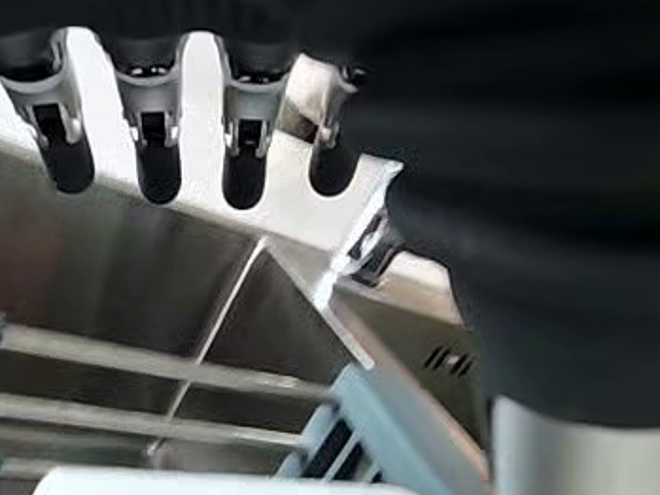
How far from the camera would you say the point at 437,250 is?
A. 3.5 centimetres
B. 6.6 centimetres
B
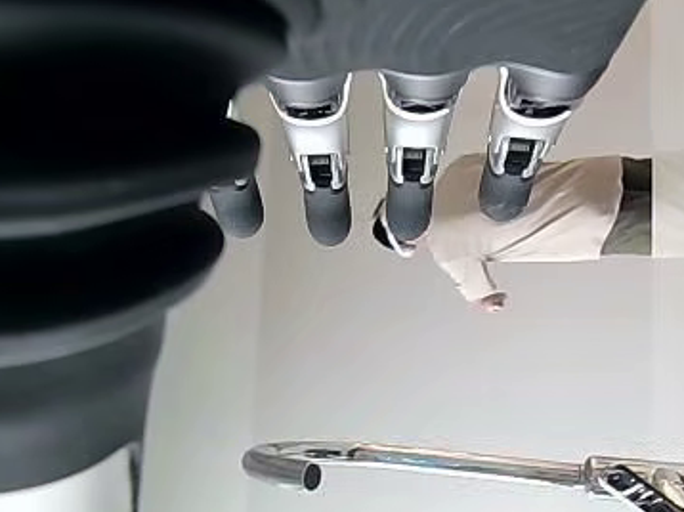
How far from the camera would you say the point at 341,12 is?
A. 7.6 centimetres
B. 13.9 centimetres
A
